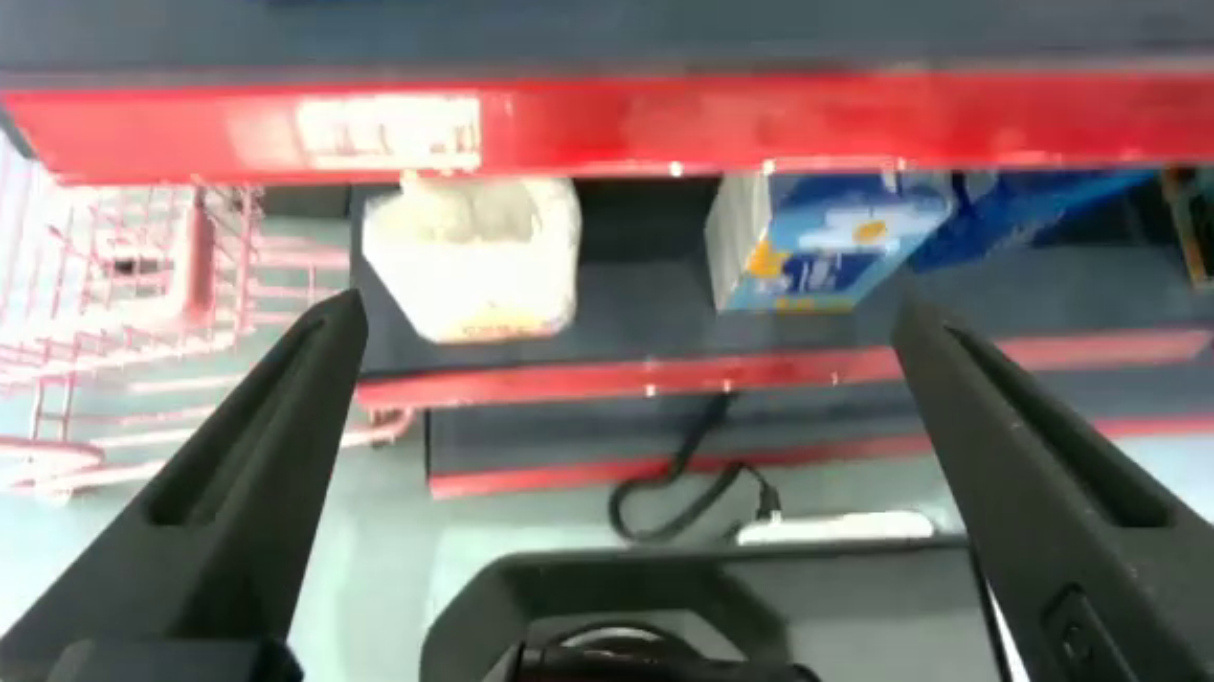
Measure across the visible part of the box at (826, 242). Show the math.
Physical size ≈ 18.8 cm
Opposite edges: (706, 242), (922, 242)
Apparent size = 922 - 706 = 216 px
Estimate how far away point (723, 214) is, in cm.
61.6
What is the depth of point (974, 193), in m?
0.624
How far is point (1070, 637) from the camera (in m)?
0.081
